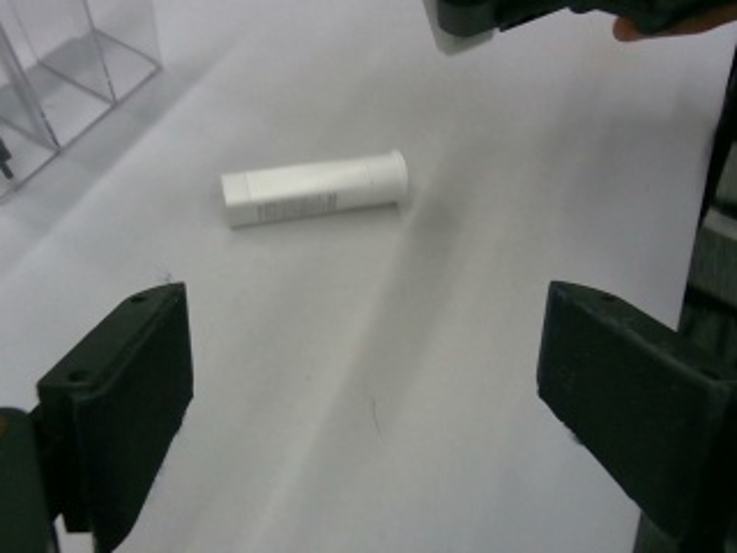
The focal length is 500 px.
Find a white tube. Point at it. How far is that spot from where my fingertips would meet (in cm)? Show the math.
Where the fingertips would meet: at (369, 310), depth ≈ 11.4 cm
White tube: at (314, 187), depth ≈ 23.7 cm
Ahead = object depth − fingertip depth = 23.7 − 11.4 = 12.3 cm
Right of the fingertips ≈ -1.6 cm
Down from the fingertips ≈ -5.0 cm
Distance = √(ahead² + right² + down²) = √(12.3² + (-1.6)² + (-5.0)²) = 13.4 cm
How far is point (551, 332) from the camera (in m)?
0.097
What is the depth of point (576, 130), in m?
0.309
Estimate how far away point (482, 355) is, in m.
0.227
